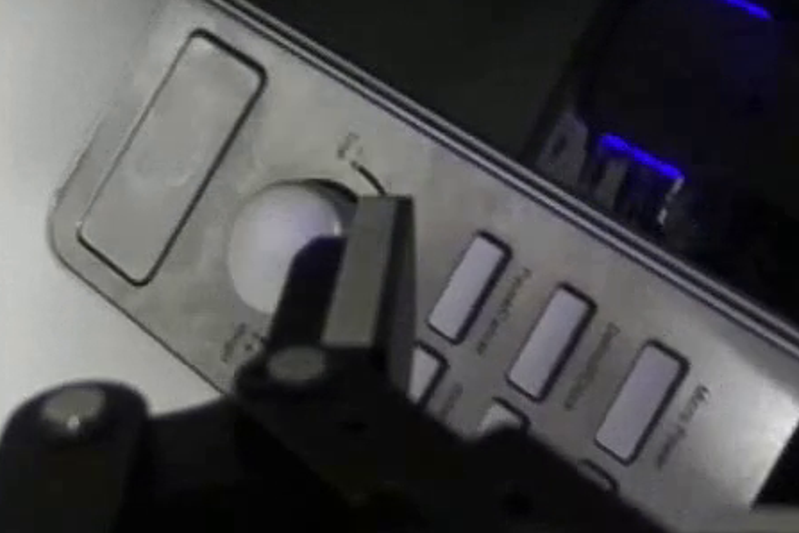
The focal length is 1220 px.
Input: What is the length of the larger button at (142, 203) at its widest or tallest, whichever is longer? Roughly is fine.
Output: 6 centimetres
Input: How far into the scene is the larger button at (142, 203), counting from the camera? Roughly is fine.
Output: 29 centimetres
